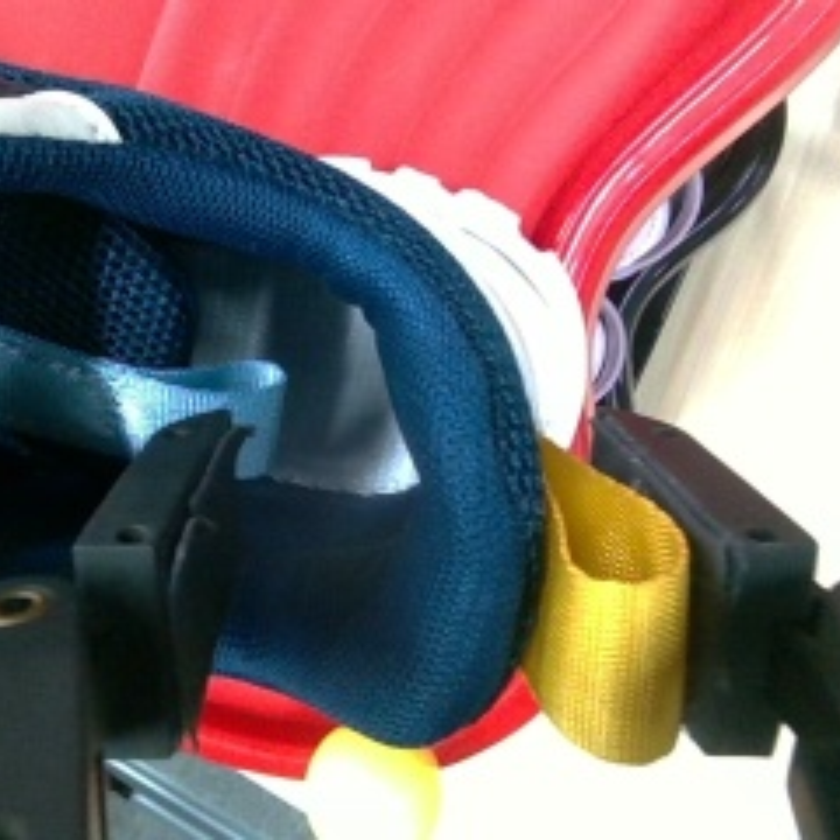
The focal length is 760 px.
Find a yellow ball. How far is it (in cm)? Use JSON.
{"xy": [372, 782], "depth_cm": 16.4}
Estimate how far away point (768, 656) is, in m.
0.071
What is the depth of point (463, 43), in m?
0.186
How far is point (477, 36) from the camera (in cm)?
18.4
